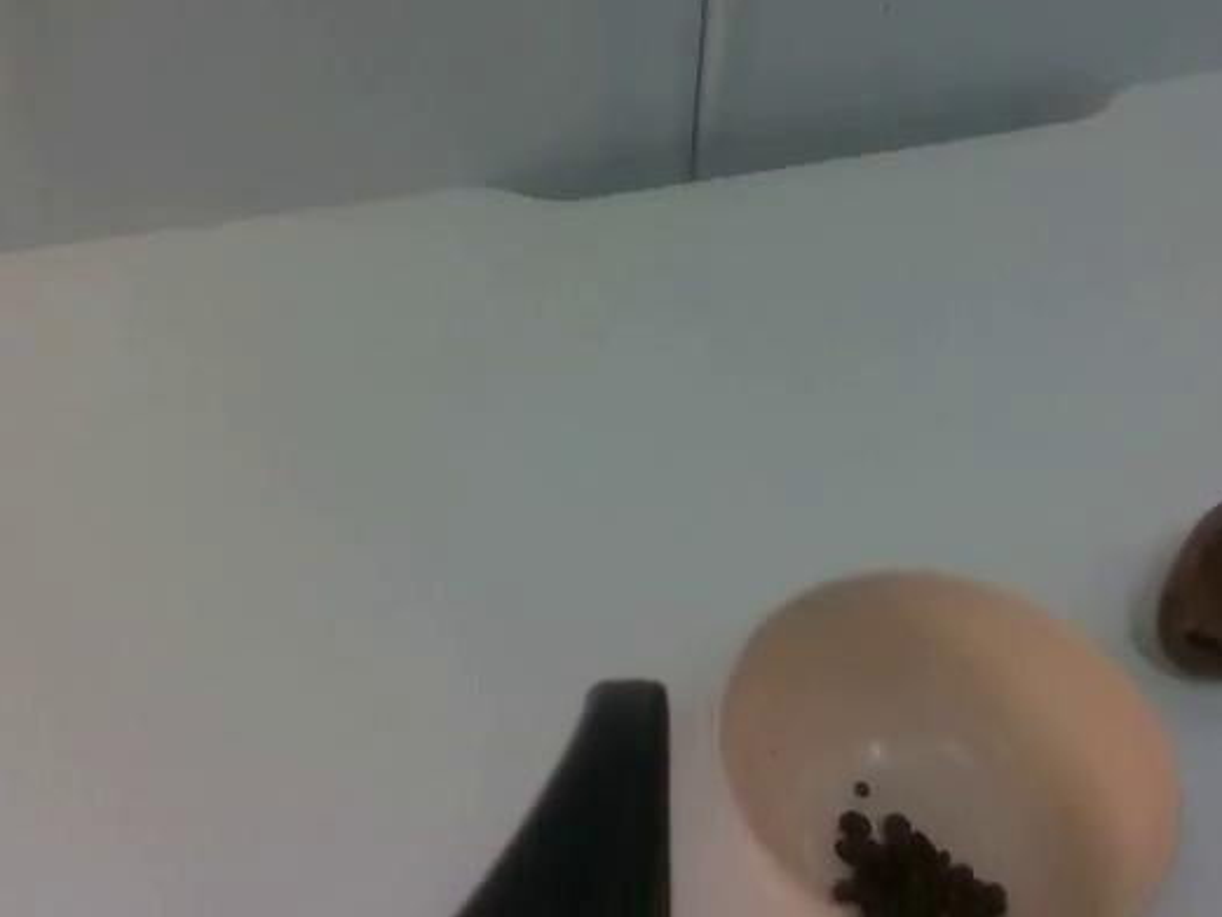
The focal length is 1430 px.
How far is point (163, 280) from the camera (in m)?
0.731
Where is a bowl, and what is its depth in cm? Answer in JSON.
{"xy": [925, 685], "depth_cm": 52.7}
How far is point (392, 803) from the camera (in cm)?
51.2
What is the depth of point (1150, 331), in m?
0.736
